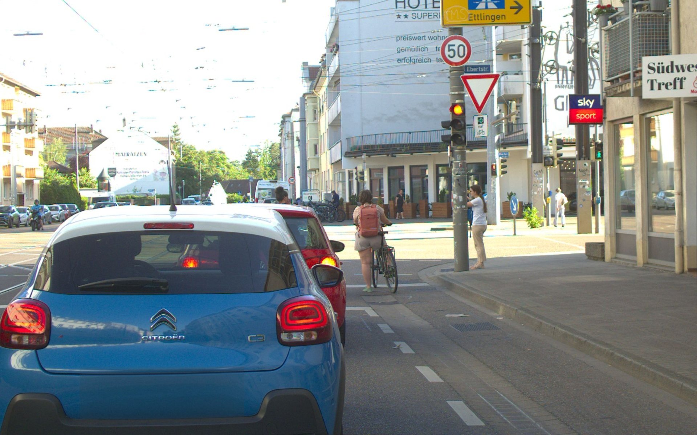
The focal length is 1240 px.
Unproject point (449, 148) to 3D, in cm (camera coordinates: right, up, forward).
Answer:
(548, 345, 6621)

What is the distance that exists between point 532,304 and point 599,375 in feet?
17.6

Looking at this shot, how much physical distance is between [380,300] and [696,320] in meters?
6.90

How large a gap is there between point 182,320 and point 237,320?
0.25m

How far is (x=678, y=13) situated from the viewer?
19.7 m

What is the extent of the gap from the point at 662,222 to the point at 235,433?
16471 millimetres

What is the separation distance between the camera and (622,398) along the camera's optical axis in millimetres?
9264

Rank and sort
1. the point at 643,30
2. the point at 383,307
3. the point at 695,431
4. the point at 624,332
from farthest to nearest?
the point at 643,30 → the point at 383,307 → the point at 624,332 → the point at 695,431

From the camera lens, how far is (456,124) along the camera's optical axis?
74.2m

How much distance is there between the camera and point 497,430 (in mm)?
8303

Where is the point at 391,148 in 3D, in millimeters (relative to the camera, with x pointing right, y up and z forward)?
(2560, 3569, 69462)

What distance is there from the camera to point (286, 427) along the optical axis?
5.56 meters

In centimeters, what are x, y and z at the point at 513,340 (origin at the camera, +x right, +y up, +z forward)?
(178, -134, 1323)

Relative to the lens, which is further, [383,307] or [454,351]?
[383,307]

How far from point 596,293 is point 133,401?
12.2 m

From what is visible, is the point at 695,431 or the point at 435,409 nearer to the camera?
the point at 695,431

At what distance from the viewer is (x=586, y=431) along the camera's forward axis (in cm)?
813

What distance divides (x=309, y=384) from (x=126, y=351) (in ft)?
2.75

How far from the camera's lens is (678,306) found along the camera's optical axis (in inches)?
577

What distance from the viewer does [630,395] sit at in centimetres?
947

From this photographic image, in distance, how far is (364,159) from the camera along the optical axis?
2918 inches

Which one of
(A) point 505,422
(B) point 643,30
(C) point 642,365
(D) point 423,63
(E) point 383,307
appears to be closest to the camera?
(A) point 505,422

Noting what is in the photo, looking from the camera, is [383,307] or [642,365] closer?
[642,365]
